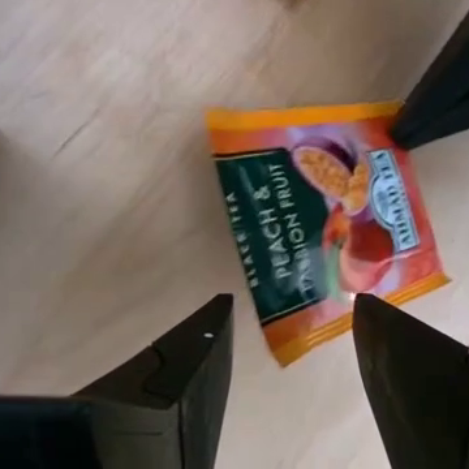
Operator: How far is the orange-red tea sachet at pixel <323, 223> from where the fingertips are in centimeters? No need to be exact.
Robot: About 4 cm
